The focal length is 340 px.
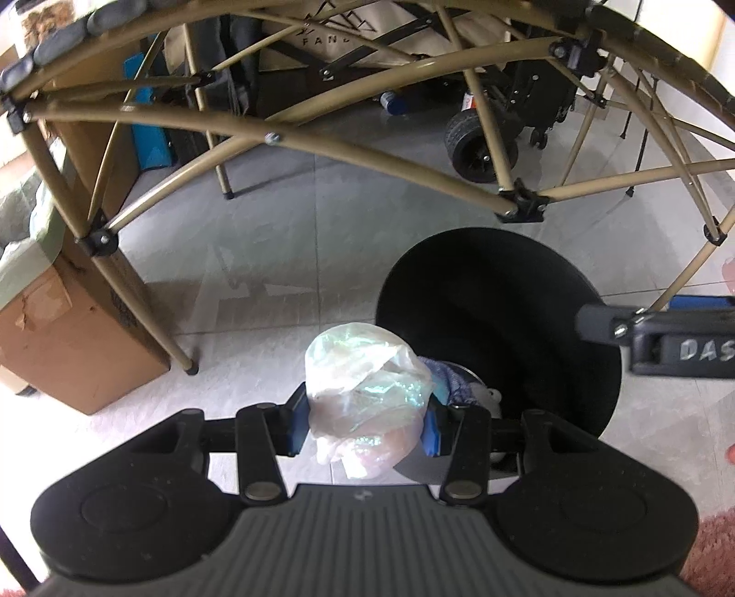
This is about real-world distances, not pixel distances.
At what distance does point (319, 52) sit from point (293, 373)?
631 millimetres

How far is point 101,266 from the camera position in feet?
0.90

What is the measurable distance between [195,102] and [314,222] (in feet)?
1.25

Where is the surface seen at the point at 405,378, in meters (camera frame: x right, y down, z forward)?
(0.015, 0.026, 0.122)

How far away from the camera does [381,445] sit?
0.405ft

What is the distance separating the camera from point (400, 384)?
12.1cm

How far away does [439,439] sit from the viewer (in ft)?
0.34

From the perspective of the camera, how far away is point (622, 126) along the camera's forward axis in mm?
1148

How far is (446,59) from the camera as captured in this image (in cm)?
16.9

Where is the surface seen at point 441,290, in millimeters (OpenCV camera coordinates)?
(85, -18, 372)

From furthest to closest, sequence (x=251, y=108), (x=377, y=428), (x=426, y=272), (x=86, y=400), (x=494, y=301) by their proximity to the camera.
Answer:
(x=251, y=108) → (x=86, y=400) → (x=494, y=301) → (x=426, y=272) → (x=377, y=428)

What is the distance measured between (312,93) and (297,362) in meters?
0.96

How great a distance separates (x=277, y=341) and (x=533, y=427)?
0.50m

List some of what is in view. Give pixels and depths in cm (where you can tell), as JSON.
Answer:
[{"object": "crumpled clear plastic bag", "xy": [367, 394]}, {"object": "black bin", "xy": [496, 294], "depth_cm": 37.4}, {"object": "grey tiled floor", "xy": [257, 256], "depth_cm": 64.4}]

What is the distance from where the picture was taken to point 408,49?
0.55 meters

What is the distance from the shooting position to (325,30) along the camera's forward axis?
0.43 metres

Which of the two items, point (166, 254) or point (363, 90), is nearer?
point (363, 90)

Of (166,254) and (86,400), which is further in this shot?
(166,254)
